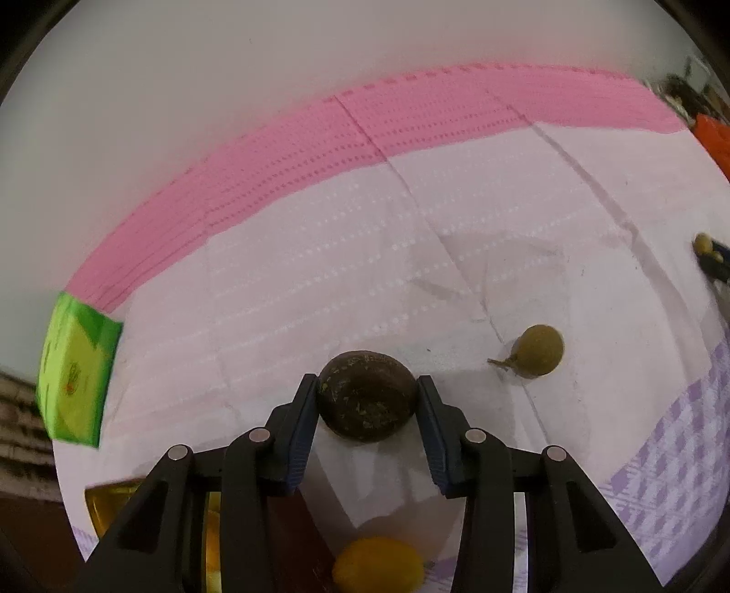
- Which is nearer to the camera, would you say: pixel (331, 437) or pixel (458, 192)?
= pixel (331, 437)
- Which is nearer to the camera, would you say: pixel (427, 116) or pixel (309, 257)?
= pixel (309, 257)
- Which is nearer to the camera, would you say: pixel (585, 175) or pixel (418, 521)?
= pixel (418, 521)
